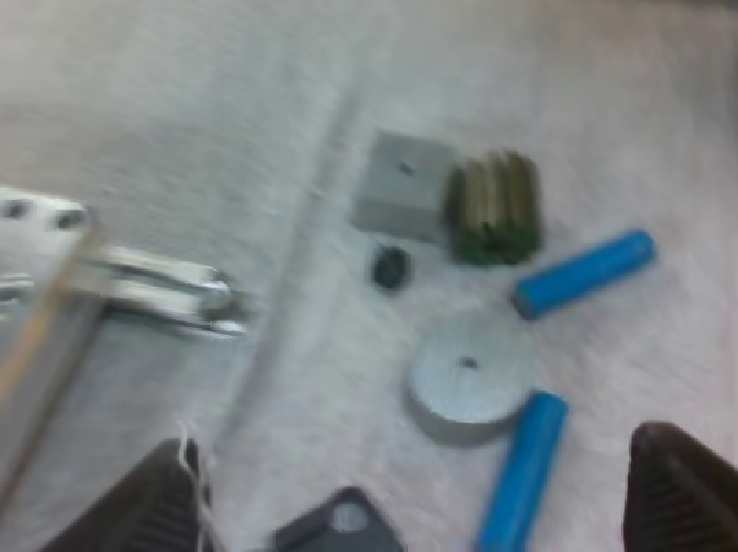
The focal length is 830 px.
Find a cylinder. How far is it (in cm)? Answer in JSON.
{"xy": [524, 475], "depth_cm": 30.4}
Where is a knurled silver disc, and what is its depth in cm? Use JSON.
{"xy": [472, 372], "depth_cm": 31.5}
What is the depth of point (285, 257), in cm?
37.9
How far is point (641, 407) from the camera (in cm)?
33.2
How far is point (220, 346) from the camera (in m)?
0.352
